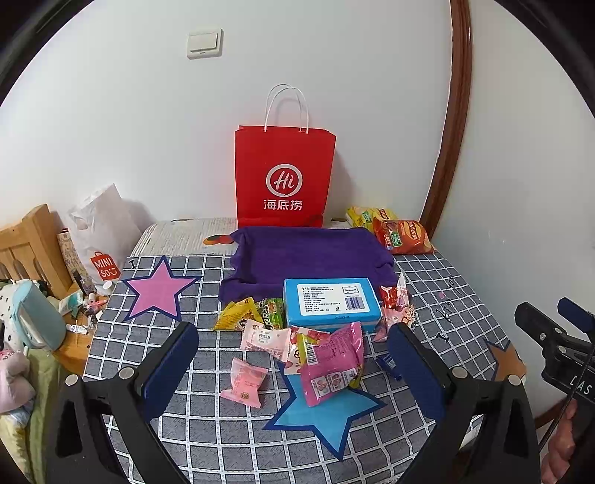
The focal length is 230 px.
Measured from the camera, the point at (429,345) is 35.9cm away.
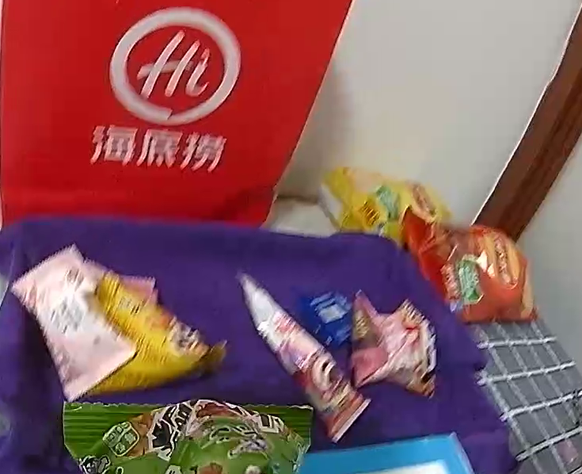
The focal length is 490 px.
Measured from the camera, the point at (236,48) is 31.4cm away.
